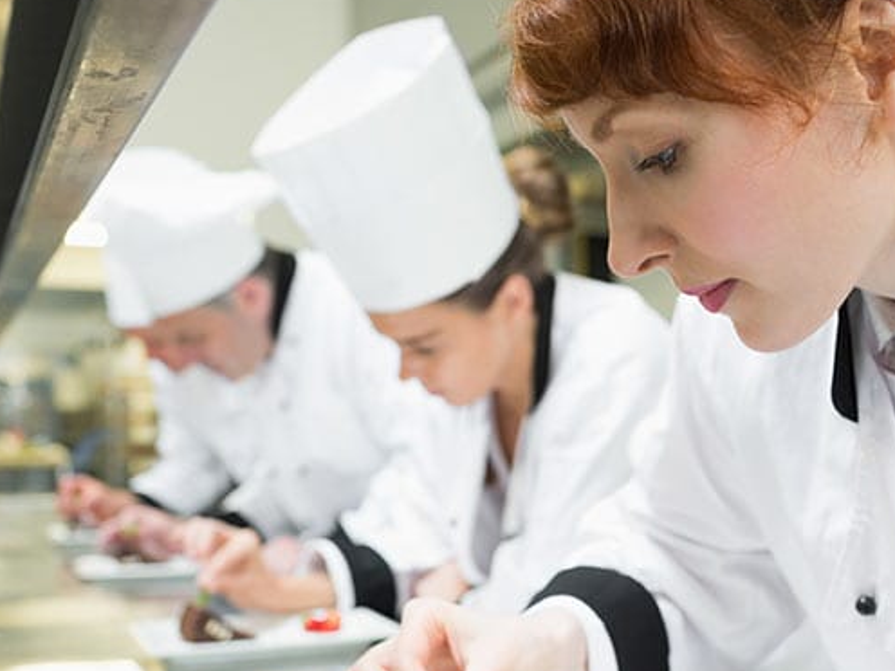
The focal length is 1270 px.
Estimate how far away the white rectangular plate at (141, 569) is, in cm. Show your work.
Endpoints: (71, 567), (195, 573)
Real size ≈ 23.3 cm
Size in pixels = √((195 - 71)² + (573 - 567)²) = 124 px
Distance from the camera = focal length · real size / size in pixels = 1270 · 23.3 / 124 = 238.6 cm
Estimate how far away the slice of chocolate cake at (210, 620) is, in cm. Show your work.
Endpoints: (179, 634), (253, 634)
Real size ≈ 9.3 cm
Size in pixels = 253 - 179 = 74 px
Distance from the camera = focal length · real size / size in pixels = 1270 · 9.3 / 74 = 159.6 cm
